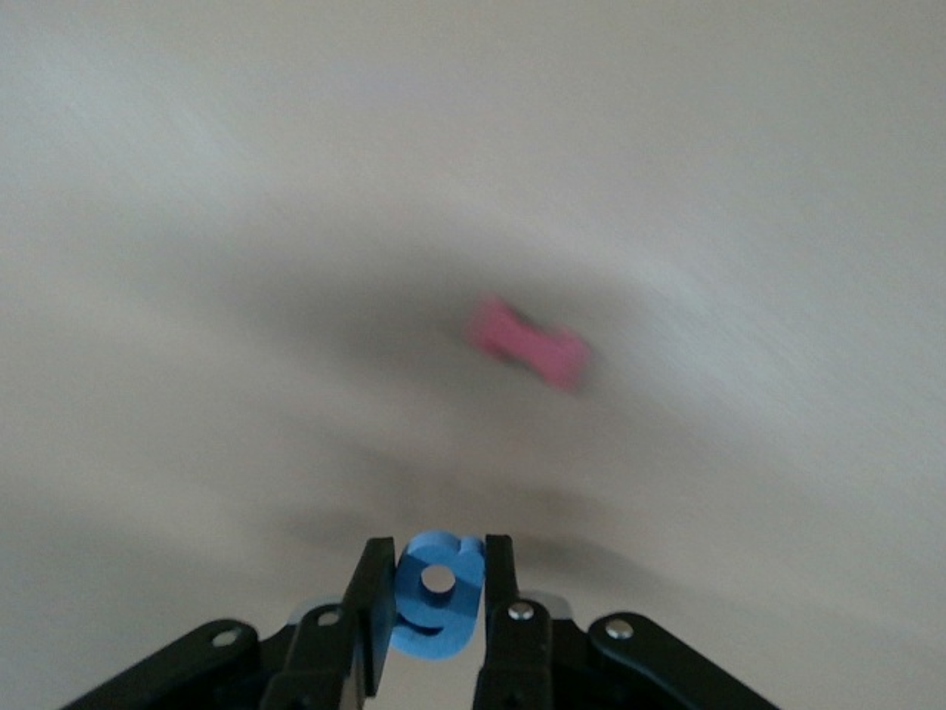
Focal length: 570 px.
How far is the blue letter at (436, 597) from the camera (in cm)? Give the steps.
True span ≈ 3.4 cm
Endpoints: (426, 659), (447, 532)
Span in the image = sqrt((447 - 426)^2 + (659 - 532)^2) = 129 px
Distance = focal length * true span / span in the image = 570 * 3.4 / 129 = 15.0 cm
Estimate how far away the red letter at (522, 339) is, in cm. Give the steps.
True span ≈ 3.6 cm
Endpoints: (475, 316), (583, 369)
Span in the image = sqrt((583 - 475)^2 + (369 - 316)^2) = 120 px
Distance = focal length * true span / span in the image = 570 * 3.6 / 120 = 17.1 cm
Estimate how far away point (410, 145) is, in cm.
17.4
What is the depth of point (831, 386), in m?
0.164
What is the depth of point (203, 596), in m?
0.192
